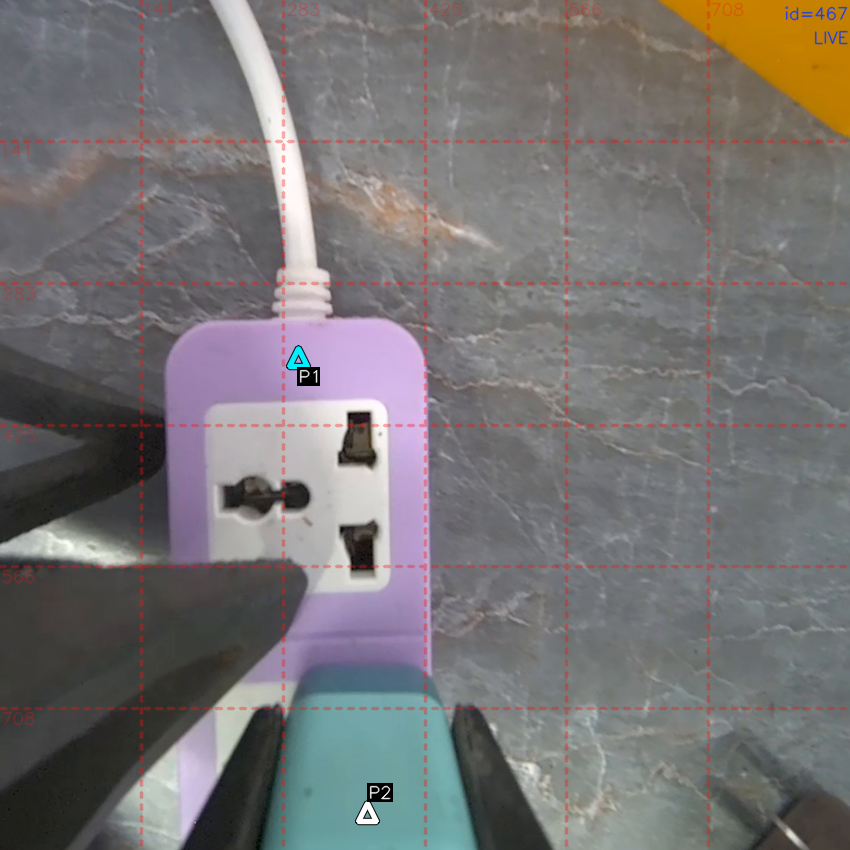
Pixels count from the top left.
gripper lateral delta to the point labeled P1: 0.4 inches to the left
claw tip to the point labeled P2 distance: 1.2 inches
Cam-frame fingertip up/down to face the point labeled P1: up
